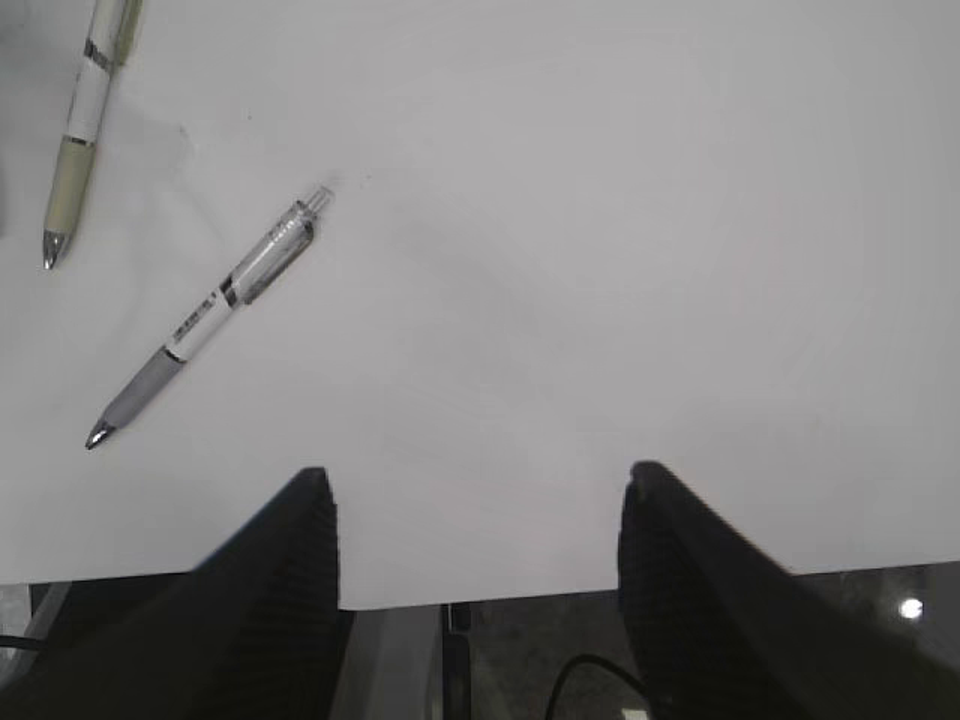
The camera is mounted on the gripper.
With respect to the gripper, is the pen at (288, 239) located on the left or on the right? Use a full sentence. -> With respect to the fingers, the pen at (288, 239) is located on the left.
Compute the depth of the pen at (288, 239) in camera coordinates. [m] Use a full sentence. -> The distance between the lens and the pen at (288, 239) is 0.312 metres.
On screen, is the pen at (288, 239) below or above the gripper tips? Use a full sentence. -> In the photo, the pen at (288, 239) is above the gripper tips.
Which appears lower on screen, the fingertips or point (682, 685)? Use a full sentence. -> In the image, point (682, 685) appears lower than the fingertips.
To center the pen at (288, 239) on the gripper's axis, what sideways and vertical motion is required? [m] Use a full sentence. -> The alignment correction needed for the pen at (288, 239) in the gripper's frame is 0.075 metres to the left and 0.020 metres down.
